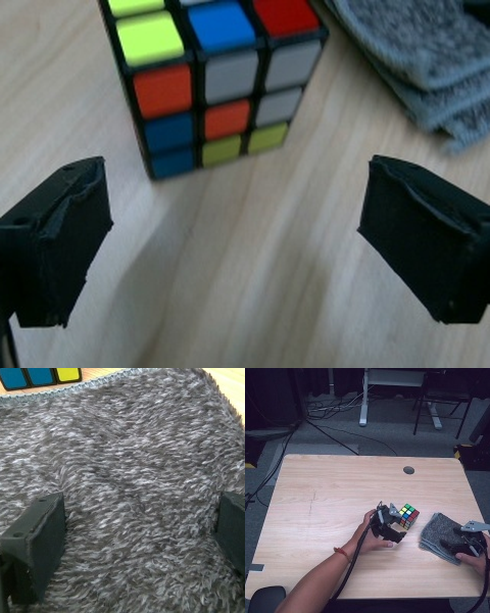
**Question:** Please report the distance between the lens and the puzzle cube at (215,75).
**Answer:** 3.5 inches

**Question:** What's nearer the camera in this picture, the spot at pixel (402,109) or the spot at pixel (216,123)?
**Answer:** the spot at pixel (216,123)

**Question:** How far does the spot at pixel (11,270) sit from the puzzle cube at (215,75)?
**Answer:** 2.6 inches

**Question:** Along the viewing direction, how far away is the spot at pixel (11,270)?
**Answer:** 2.5 inches

**Question:** Depth to the spot at pixel (287,221), please.
**Answer:** 5.0 inches

